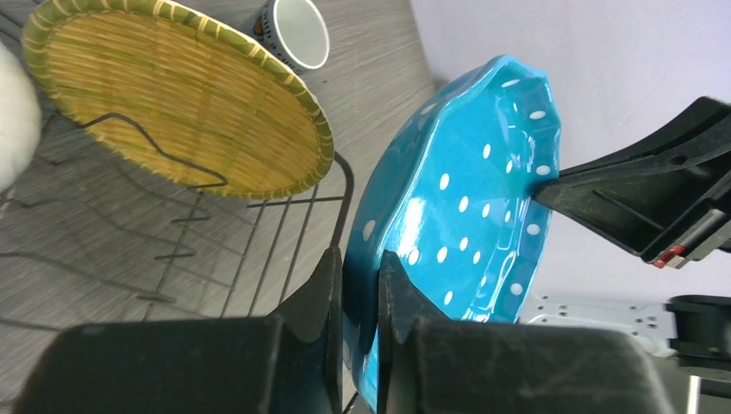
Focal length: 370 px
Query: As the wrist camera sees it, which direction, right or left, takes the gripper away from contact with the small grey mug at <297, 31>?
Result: right
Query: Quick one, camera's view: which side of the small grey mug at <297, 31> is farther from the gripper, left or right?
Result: left
